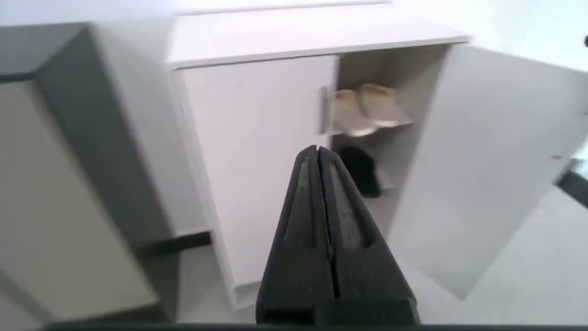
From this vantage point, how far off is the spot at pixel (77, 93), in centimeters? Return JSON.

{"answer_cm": 49.2}

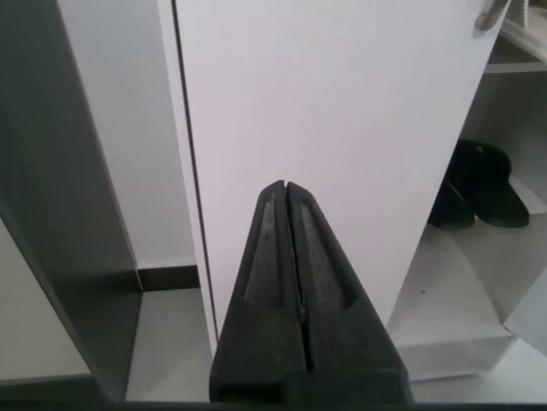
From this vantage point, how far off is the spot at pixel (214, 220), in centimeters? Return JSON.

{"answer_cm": 35.9}

